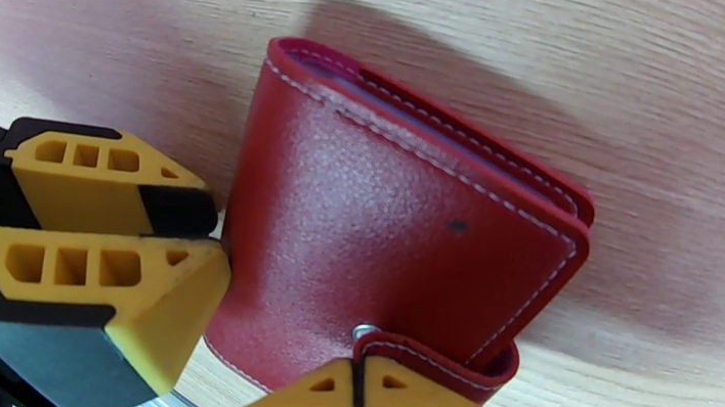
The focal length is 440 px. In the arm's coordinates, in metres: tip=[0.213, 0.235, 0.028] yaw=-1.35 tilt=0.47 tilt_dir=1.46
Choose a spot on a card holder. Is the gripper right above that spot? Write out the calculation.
Card holder: pixel (378, 212)
Where the gripper would land: (398, 322)
Gap right in the image ≈ 0.001 m
Gap up in the image ≈ 0.041 m
Image right, in the arm's axes = (cos(yaw), sin(yaw)) = (cos(-1.35), sin(-1.35)) = (0.219, -0.976)
Image up, in the arm's axes = (-sin(yaw), cos(yaw)) = (0.976, 0.219)
Move = gap right × image right + gap up × image up = 0.001 × (0.219, -0.976) + 0.041 × (0.976, 0.219) = (0.040, 0.008) m
New position = tip + move = (0.213, 0.235) + (0.040, 0.008) = (0.253, 0.243) m
Distance to move = √(0.040² + 0.008²) = 0.041 m
Lined up (within 0.02 m)? 0.041 ≥ 0.02, so no
